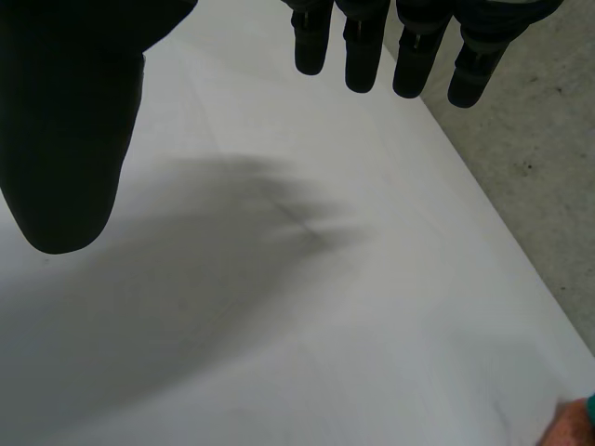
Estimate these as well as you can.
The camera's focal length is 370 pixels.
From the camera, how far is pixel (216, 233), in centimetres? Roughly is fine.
19
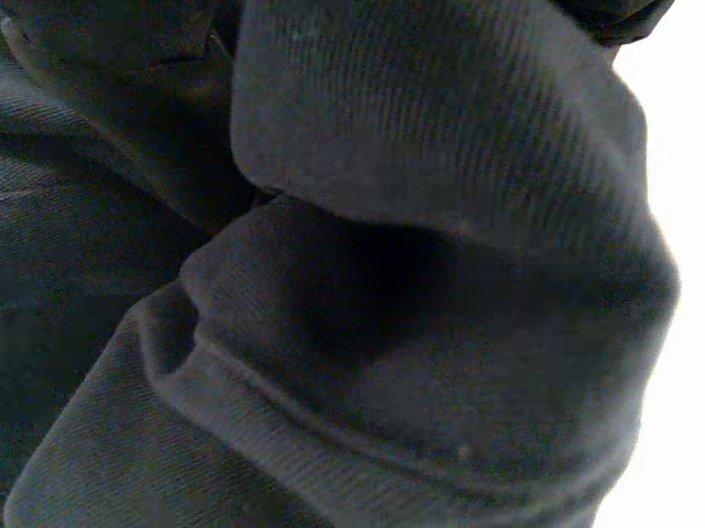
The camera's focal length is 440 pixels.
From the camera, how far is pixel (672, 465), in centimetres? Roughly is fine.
54
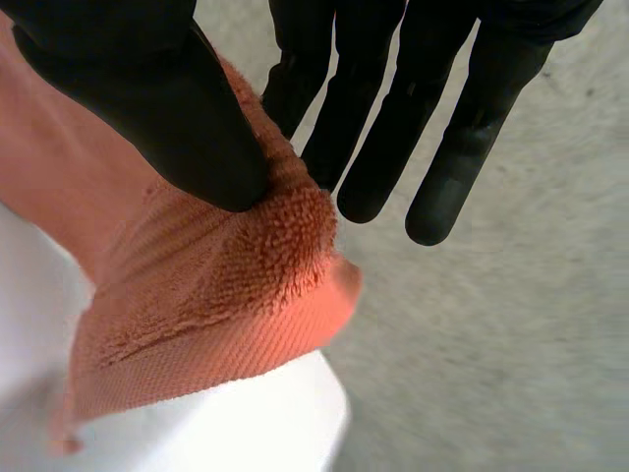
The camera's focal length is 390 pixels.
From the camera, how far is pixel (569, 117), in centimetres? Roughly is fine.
57
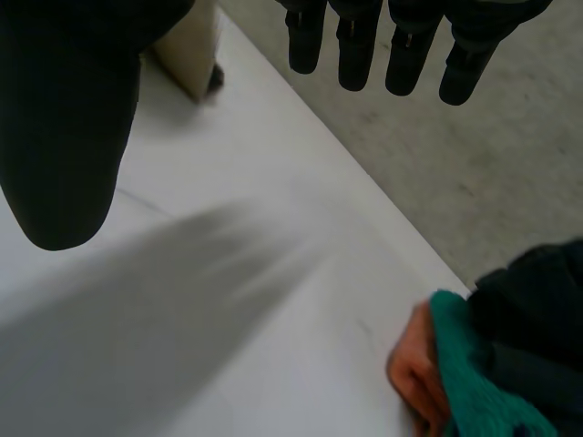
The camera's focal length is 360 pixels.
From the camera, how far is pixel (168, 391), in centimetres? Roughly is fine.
17
